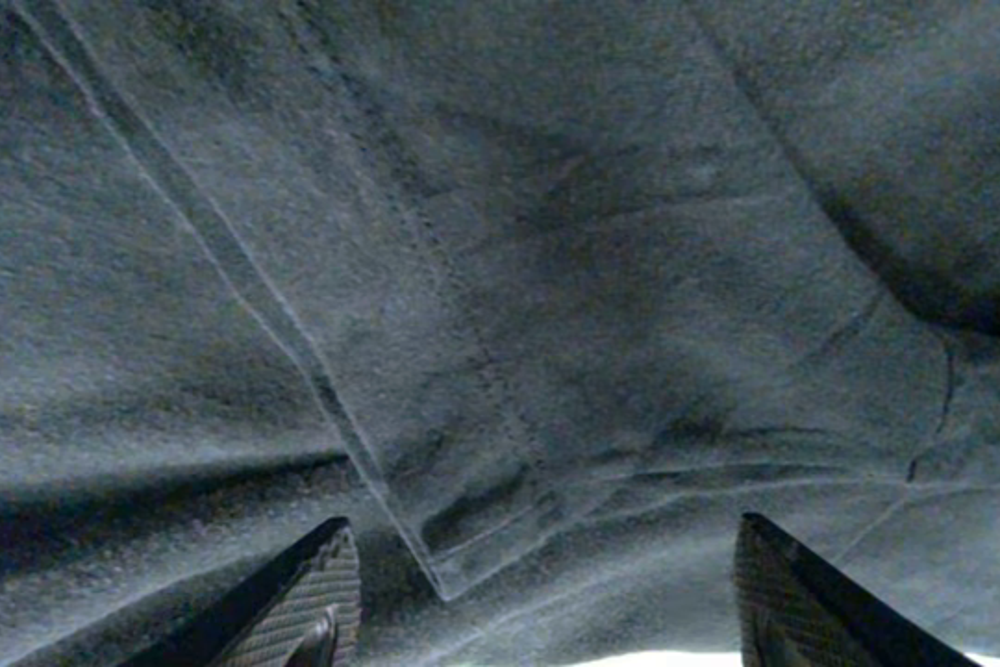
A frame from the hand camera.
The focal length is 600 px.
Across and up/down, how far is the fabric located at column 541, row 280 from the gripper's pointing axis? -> left by 0.1 centimetres / up by 3.3 centimetres
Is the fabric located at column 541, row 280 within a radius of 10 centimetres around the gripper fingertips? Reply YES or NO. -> YES
